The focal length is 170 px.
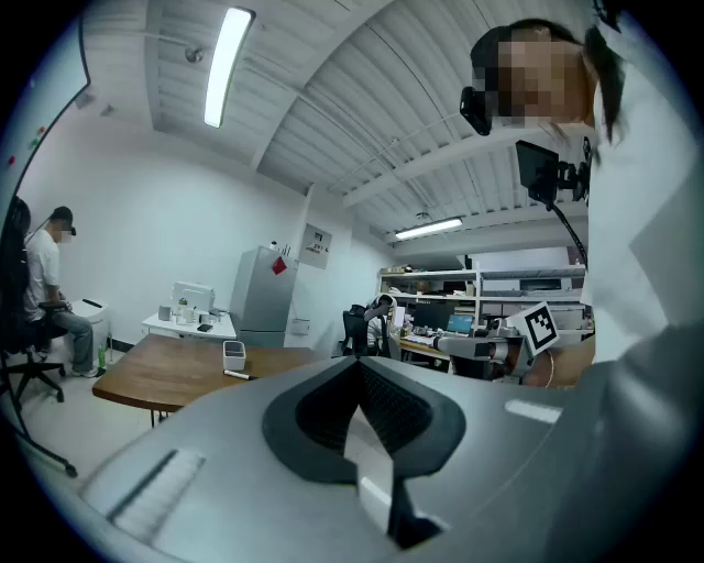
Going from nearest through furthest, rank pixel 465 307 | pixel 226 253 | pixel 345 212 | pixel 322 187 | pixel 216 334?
pixel 216 334 → pixel 226 253 → pixel 465 307 → pixel 322 187 → pixel 345 212

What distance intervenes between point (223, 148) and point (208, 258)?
1.643 metres

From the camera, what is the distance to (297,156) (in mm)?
2002

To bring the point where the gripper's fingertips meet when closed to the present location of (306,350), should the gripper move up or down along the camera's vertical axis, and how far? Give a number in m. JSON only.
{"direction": "down", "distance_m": 0.474}

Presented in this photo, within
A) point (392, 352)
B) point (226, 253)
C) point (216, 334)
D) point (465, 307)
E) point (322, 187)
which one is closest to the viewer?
point (216, 334)

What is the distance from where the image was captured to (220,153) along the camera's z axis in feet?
5.359

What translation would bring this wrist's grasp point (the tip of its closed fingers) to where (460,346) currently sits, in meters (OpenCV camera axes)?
(0.151, 0.050, 0.103)

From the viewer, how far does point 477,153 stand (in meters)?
1.268

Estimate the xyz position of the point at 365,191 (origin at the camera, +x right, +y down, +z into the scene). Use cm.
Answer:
(18.4, -136.1, 243.7)

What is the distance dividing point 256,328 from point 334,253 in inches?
65.48

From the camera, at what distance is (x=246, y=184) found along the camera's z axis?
76.49 inches

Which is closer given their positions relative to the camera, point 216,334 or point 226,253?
point 216,334

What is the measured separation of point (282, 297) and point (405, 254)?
3244 millimetres

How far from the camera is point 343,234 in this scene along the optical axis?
287.0cm

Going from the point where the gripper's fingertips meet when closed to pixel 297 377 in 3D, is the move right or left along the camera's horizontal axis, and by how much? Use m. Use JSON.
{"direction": "left", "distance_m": 0.036}

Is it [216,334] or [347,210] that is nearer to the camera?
[216,334]

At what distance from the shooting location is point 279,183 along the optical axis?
2.288 meters

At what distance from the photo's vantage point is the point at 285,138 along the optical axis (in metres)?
1.672

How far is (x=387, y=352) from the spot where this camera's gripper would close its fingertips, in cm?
155.4

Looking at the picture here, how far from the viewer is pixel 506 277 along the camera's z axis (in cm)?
225.2

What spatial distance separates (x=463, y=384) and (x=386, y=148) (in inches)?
90.49

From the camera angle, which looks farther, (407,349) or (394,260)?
(394,260)

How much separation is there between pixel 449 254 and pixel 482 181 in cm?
189.5

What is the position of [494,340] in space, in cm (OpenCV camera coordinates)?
(20.9, 9.3, 19.5)

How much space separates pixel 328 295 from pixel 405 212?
216.2 cm

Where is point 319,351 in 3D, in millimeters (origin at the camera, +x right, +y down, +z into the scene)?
(-539, 1150, 2438)

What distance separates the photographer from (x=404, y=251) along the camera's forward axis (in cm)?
413.0
